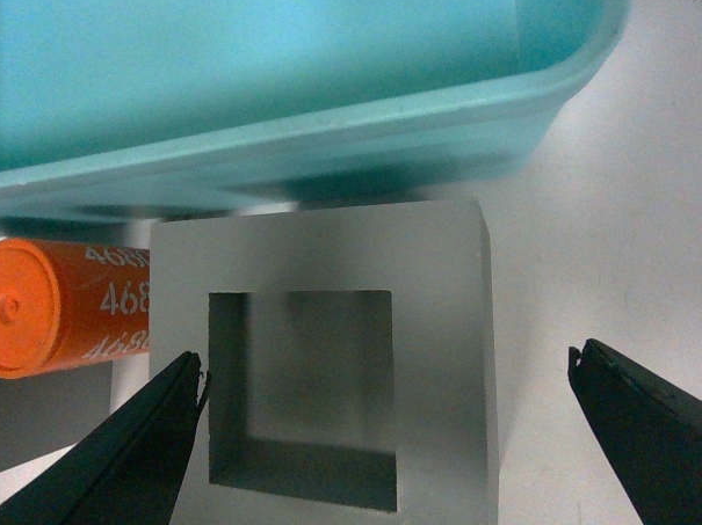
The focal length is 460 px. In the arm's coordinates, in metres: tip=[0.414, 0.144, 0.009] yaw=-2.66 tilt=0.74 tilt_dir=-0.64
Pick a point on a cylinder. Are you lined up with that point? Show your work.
Cylinder: at (53, 306)
Spot straight below the gripper: (379, 352)
Error right in the image ≈ -0.106 m
Error up in the image ≈ 0.009 m
Image right, in the arm's axes = (cos(yaw), sin(yaw)) = (cos(-2.66), sin(-2.66)) = (-0.886, -0.463)
Image up, in the arm's axes = (-sin(yaw), cos(yaw)) = (0.463, -0.886)
Move = error right * image right + error up * image up = -0.106 * (-0.886, -0.463) + 0.009 * (0.463, -0.886) = (0.098, 0.041) m
Target = tip + move = (0.414, 0.144) + (0.098, 0.041) = (0.512, 0.185) m
Length of the move = sqrt(0.098^2 + 0.041^2) = 0.106 m
Lined up (within 0.02 m)? 0.106 >= 0.02, so no
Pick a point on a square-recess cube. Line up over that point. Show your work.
Square-recess cube: at (447, 315)
Spot straight below the gripper: (379, 352)
Error right in the image ≈ 0.016 m
Error up in the image ≈ 0.009 m
Image right, in the arm's axes = (cos(yaw), sin(yaw)) = (cos(-2.66), sin(-2.66)) = (-0.886, -0.463)
Image up, in the arm's axes = (-sin(yaw), cos(yaw)) = (0.463, -0.886)
Move = error right * image right + error up * image up = 0.016 * (-0.886, -0.463) + 0.009 * (0.463, -0.886) = (-0.010, -0.015) m
Target = tip + move = (0.414, 0.144) + (-0.010, -0.015) = (0.404, 0.129) m
Length of the move = sqrt((-0.010)^2 + (-0.015)^2) = 0.018 m
Lined up before the move (within 0.02 m)? 0.018 < 0.02, so yes
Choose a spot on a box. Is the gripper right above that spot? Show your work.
Box: at (309, 132)
Spot straight below the gripper: (379, 352)
Error right in the image ≈ -0.008 m
Error up in the image ≈ 0.045 m
Image right, in the arm's axes = (cos(yaw), sin(yaw)) = (cos(-2.66), sin(-2.66)) = (-0.886, -0.463)
Image up, in the arm's axes = (-sin(yaw), cos(yaw)) = (0.463, -0.886)
Move = error right * image right + error up * image up = -0.008 * (-0.886, -0.463) + 0.045 * (0.463, -0.886) = (0.028, -0.036) m
Target = tip + move = (0.414, 0.144) + (0.028, -0.036) = (0.442, 0.108) m
Length of the move = sqrt(0.028^2 + (-0.036)^2) = 0.046 m
Lined up (within 0.02 m)? 0.046 >= 0.02, so no
